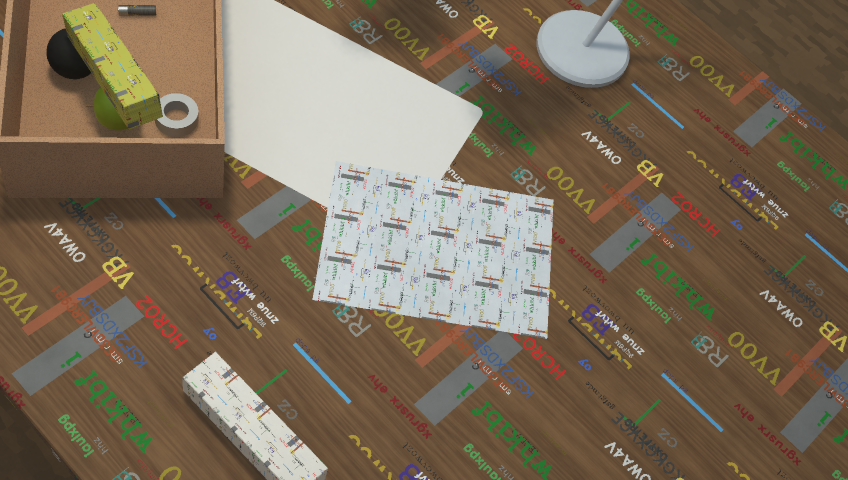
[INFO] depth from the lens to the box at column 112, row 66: 1.37 meters
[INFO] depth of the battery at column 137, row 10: 1.57 meters
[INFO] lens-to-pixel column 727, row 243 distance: 1.55 meters
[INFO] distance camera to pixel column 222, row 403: 1.28 meters
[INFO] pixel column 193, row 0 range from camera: 1.61 meters
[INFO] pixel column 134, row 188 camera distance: 1.42 meters
